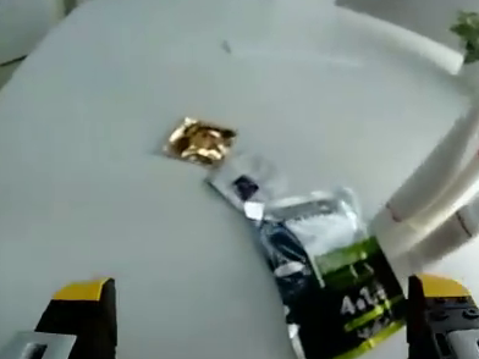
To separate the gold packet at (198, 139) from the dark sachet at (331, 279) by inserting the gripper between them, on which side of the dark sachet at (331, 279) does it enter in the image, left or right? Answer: Left.
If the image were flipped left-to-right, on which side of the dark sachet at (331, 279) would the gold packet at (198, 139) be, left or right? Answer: Right.
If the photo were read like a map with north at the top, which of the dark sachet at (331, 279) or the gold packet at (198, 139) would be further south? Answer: The dark sachet.
